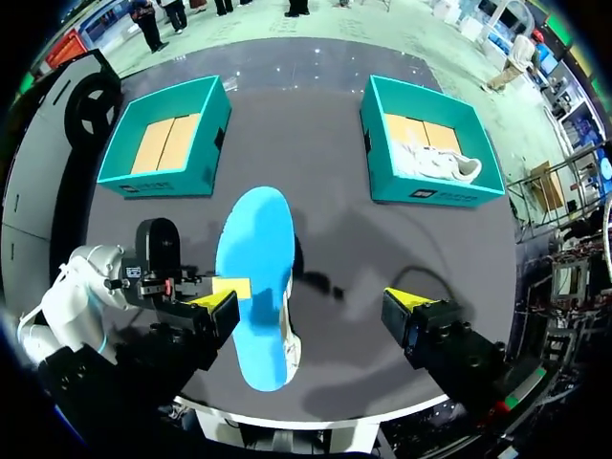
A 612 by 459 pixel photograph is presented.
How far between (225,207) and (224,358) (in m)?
0.38

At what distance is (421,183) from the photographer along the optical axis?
351 mm

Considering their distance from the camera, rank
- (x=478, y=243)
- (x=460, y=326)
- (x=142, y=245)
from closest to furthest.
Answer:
(x=460, y=326) < (x=142, y=245) < (x=478, y=243)

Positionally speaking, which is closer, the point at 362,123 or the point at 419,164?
the point at 419,164

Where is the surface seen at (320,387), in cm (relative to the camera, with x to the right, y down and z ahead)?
(3.1, 41.0, 37.2)

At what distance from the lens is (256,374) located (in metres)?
0.19

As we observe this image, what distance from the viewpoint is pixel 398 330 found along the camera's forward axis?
8.3 centimetres

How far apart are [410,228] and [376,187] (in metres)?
0.14

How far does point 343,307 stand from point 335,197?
25.5 centimetres

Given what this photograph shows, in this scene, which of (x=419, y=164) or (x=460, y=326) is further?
(x=419, y=164)

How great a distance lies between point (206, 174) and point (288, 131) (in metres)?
0.24

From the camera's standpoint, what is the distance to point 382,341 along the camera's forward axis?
40.1cm

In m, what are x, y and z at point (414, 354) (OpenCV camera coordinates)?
(0.046, 0.058, 0.065)

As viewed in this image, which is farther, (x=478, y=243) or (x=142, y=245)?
(x=478, y=243)

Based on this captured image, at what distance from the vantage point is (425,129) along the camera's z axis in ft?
1.72

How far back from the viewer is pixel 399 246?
0.45 meters

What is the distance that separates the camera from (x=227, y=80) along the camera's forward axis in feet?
1.71

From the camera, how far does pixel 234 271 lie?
0.20 metres

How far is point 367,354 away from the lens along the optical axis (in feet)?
1.29

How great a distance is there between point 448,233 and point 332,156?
38.4 centimetres

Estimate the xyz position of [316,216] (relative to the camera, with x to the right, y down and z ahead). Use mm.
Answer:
(18, -9, 464)

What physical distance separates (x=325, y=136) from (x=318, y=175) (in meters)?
0.12

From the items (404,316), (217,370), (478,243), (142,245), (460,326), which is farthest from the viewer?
(478,243)
